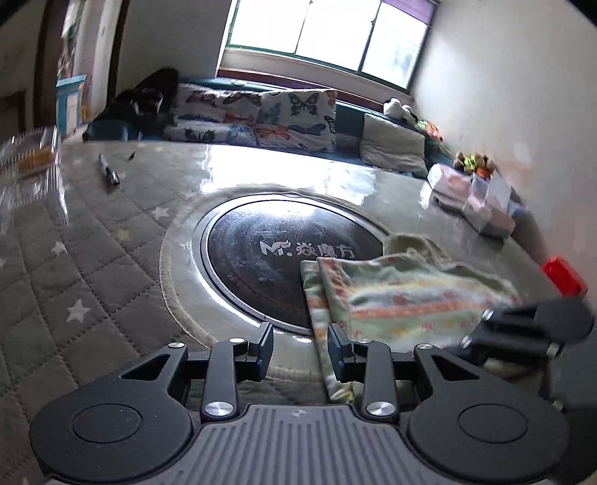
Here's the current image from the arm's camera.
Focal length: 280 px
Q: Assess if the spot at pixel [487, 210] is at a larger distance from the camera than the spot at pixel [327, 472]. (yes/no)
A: yes
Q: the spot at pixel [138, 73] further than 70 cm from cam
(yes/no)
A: yes
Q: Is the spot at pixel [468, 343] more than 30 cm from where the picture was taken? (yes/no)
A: no
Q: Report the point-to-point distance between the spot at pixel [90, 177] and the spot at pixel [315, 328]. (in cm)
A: 40.1
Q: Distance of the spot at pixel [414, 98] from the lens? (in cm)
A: 257.5
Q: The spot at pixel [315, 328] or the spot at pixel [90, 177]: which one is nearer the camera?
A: spot at pixel [315, 328]
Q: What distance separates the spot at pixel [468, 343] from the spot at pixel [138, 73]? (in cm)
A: 226.7
